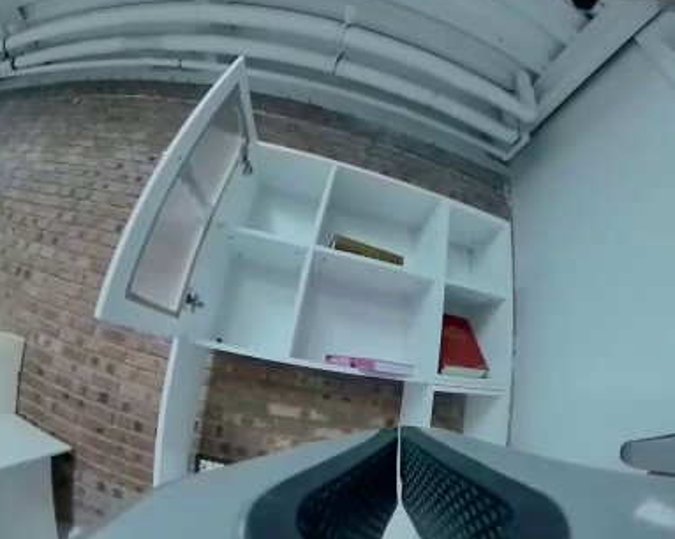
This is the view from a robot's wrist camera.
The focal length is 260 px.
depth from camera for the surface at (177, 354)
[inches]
25.3 in or so.
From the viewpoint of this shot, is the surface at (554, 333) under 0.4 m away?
No.
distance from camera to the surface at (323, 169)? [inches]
The depth is 36.0 in.
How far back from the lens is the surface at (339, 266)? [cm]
Depth: 85.8 cm.
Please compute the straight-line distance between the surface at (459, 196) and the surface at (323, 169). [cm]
Around 81.3 cm, point to point.
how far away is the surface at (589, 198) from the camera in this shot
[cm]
82.6 cm or so.
